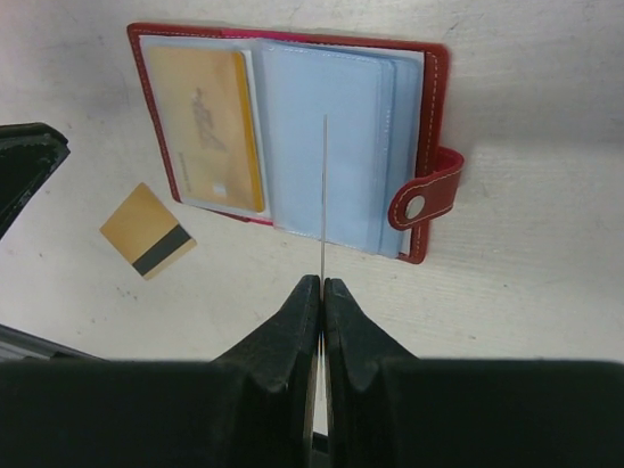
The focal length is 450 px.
From the look of it, the point at 0,190 is 19.5 cm from the camera.
The depth of the point at 56,164 is 20.3 cm.
From the viewpoint of this photo, the point at 120,59 is 24.2 cm away.
The camera is separated from the point at 90,97 by 26.9 cm.
Of the point at 523,269 and the point at 212,334, the one nearer the lens is the point at 523,269.
The point at 180,262 is at a depth of 32.4 cm.
